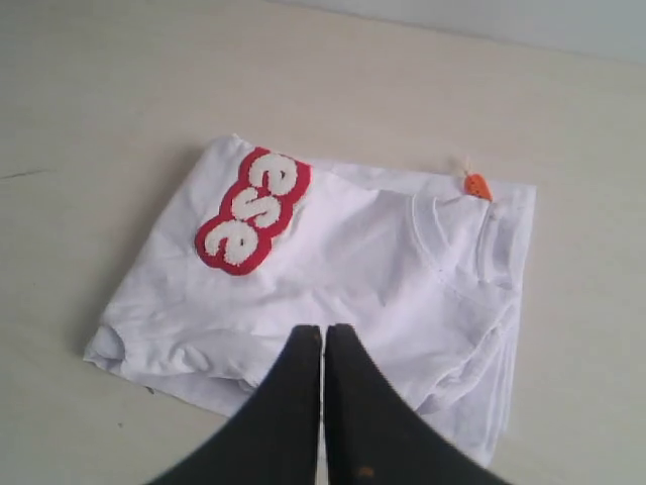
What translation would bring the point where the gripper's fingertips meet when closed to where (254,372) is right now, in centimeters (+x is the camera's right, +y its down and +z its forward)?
(-4.6, 7.2, 23.1)

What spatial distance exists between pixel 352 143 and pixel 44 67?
40.7 centimetres

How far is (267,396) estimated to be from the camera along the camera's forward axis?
83 mm

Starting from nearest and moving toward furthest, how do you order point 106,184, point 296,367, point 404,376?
point 296,367 → point 404,376 → point 106,184

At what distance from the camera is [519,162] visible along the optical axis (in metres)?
0.45

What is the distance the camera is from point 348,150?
0.48m

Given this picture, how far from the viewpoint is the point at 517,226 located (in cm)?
41.5

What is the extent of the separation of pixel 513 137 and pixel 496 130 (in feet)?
0.06

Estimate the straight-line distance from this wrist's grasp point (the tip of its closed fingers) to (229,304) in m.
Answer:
0.28

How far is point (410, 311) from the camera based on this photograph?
388mm

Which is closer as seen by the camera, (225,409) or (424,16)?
(225,409)

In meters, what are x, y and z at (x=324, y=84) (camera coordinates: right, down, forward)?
(0.003, -0.149, 0.530)

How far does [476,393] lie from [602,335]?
101 mm

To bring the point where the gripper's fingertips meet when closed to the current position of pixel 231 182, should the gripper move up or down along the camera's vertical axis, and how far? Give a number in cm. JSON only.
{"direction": "up", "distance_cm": 7.0}

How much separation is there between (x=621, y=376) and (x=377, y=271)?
0.19 m

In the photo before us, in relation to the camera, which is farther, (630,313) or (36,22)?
(36,22)

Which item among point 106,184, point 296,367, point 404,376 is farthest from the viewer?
point 106,184

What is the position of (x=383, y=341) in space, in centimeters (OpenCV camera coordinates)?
(4.7, 8.8, 37.6)

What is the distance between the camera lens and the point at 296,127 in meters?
0.51

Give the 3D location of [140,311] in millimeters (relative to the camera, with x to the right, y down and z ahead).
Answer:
(-143, 69, 396)

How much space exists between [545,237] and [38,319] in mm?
439

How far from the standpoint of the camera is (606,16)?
0.45 meters

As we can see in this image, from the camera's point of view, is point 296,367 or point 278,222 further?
point 278,222

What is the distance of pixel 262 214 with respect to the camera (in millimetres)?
418

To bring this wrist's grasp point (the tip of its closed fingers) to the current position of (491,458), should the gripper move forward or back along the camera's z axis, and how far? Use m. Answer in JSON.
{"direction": "forward", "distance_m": 0.215}

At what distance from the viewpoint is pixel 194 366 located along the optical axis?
1.228 ft

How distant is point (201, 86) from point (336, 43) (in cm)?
15.8
